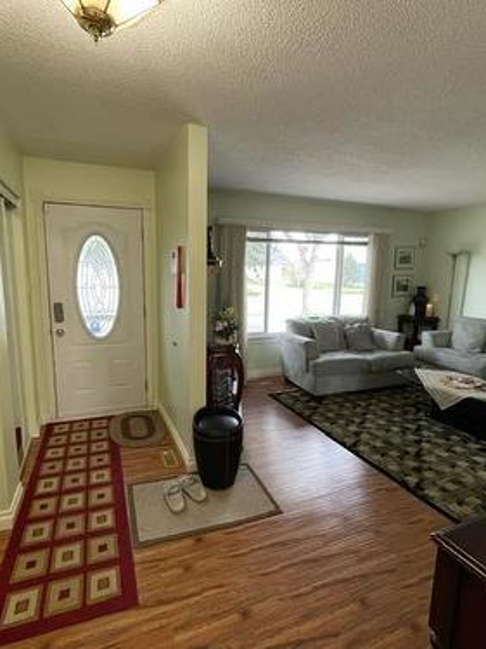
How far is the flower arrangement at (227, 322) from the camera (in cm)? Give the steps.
Edges: (226, 306), (226, 343)
Real size ≈ 35.3 cm
Size in pixels = 343 - 306 = 37 px
Focal length ≈ 360 px
Depth = focal length × real size / size in pixels = 360 × 35.3 / 37 = 343.5 cm
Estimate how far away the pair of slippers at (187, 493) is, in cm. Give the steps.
Edges: (164, 501), (201, 483)
Real size ≈ 27.7 cm
Size in pixels = √((201 - 164)² + (501 - 483)²) = 41 px
Depth = focal length × real size / size in pixels = 360 × 27.7 / 41 = 243.2 cm
